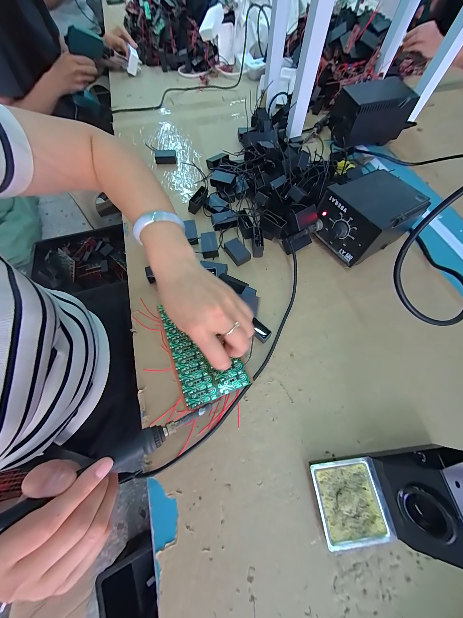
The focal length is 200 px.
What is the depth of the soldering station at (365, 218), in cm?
35.1
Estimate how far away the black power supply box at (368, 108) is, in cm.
50.2
